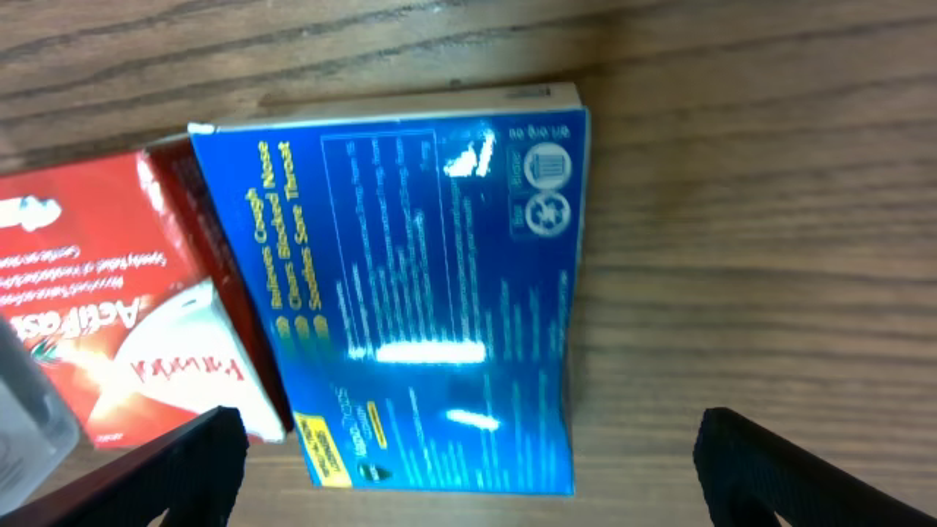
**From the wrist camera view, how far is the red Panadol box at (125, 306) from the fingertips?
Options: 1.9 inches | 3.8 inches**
3.8 inches

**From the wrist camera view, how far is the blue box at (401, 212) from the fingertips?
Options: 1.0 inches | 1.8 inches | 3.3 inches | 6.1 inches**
1.8 inches

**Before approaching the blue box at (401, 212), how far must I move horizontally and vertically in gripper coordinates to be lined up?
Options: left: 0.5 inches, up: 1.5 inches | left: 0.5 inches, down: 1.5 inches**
left: 0.5 inches, up: 1.5 inches

